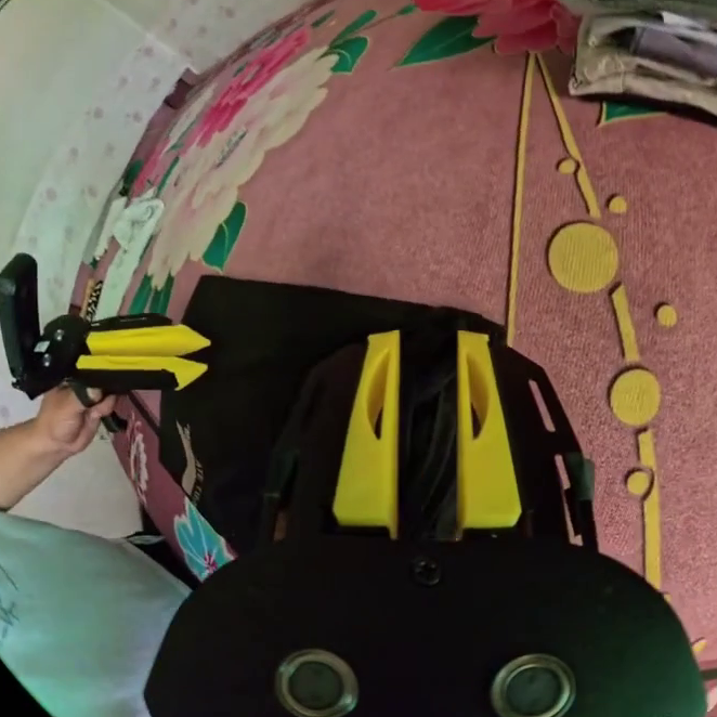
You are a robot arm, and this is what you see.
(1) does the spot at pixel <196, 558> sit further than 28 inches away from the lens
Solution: no
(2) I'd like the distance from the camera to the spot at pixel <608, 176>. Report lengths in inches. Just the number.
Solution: 7.1
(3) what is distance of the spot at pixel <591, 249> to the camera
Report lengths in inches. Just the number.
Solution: 7.3
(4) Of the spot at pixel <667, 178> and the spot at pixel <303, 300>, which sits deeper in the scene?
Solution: spot at pixel <303, 300>
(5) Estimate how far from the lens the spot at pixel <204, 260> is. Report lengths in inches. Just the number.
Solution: 21.6
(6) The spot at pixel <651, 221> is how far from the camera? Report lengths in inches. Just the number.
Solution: 6.1
